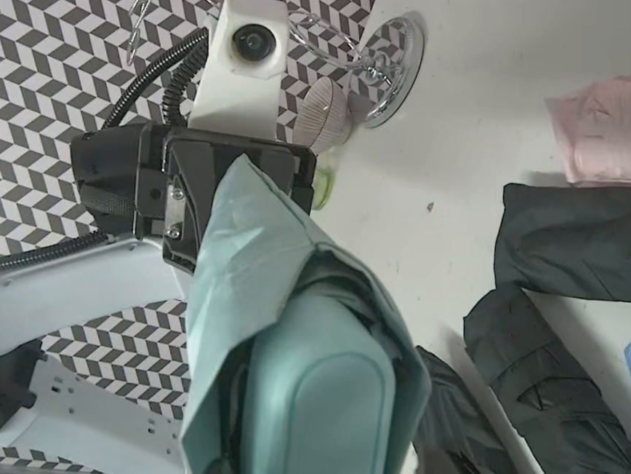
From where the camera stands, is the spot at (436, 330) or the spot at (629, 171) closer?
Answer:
the spot at (629, 171)
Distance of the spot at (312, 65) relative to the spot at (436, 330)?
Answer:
About 47.1 centimeters.
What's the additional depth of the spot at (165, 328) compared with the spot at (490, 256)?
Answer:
It's 38.0 centimeters farther away.
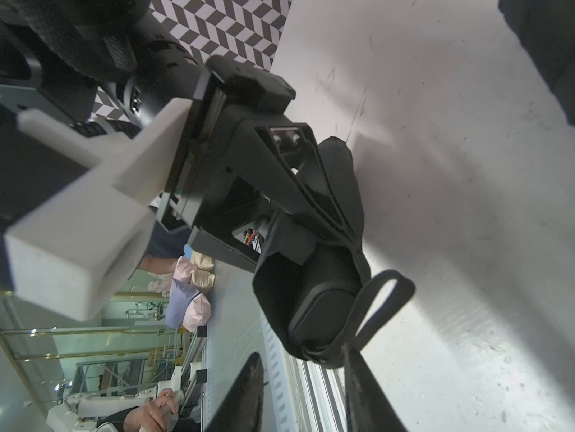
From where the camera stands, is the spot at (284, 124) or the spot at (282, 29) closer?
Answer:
the spot at (284, 124)
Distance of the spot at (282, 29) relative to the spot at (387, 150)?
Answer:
About 43.1 centimeters.
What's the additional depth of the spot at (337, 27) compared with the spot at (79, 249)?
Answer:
It's 23.7 centimeters farther away.
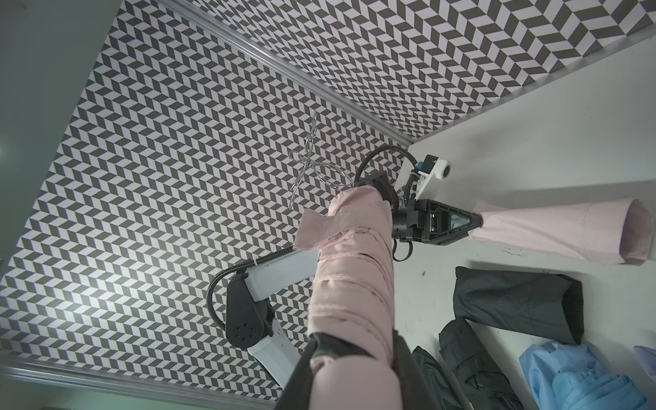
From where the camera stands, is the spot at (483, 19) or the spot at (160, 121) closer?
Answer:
the spot at (483, 19)
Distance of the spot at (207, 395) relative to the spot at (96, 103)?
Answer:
About 84.2 centimeters.
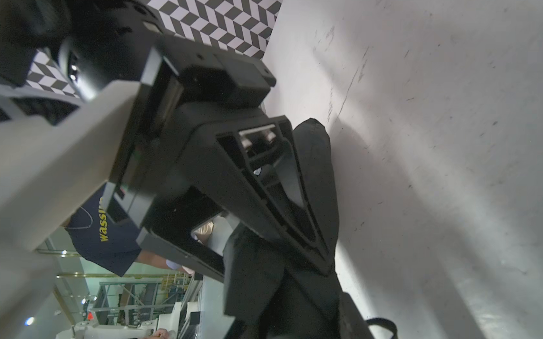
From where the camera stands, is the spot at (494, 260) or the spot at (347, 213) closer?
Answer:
the spot at (494, 260)
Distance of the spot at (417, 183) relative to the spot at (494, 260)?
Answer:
About 4.6 centimeters.
